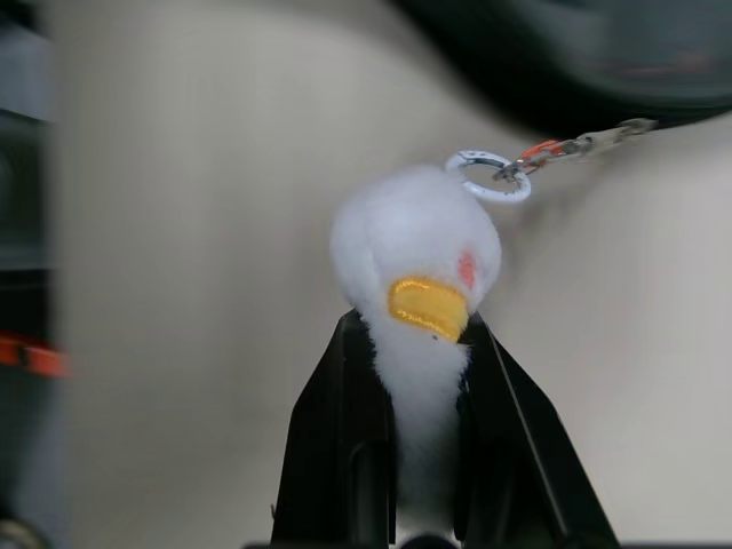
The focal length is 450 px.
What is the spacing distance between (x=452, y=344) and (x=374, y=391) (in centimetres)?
1.5

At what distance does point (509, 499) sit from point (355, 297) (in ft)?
0.12

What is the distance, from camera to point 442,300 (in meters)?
0.07

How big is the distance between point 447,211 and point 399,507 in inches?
1.88

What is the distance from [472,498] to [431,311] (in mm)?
27

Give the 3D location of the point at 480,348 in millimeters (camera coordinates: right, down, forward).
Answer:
(18, 11, 70)

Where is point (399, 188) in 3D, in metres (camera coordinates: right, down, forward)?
(0.007, -0.016, 0.082)

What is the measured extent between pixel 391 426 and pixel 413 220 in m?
0.03

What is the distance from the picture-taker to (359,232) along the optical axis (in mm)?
79

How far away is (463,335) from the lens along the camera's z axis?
0.232 ft

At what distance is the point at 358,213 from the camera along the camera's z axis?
8.1 cm

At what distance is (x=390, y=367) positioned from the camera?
6.6cm

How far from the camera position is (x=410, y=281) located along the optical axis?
7.3cm

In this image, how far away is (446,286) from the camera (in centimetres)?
7.3

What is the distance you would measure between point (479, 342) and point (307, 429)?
1.15 inches

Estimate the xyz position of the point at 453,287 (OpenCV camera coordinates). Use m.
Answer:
(0.015, 0.002, 0.073)

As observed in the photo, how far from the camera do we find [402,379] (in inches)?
2.56

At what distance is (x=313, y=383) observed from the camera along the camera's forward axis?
0.218 feet
